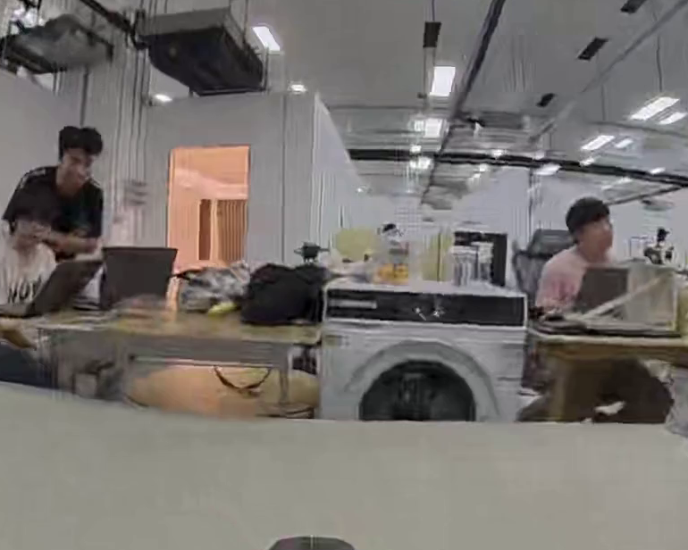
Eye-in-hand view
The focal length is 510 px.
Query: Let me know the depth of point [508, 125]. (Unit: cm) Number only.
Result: 836.9
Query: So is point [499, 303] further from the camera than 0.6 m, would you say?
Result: Yes.
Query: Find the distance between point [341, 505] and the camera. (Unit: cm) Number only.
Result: 67.9
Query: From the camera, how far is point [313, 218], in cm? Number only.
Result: 654.2
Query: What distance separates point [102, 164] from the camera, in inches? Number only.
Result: 227.1
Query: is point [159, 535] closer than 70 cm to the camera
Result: Yes.
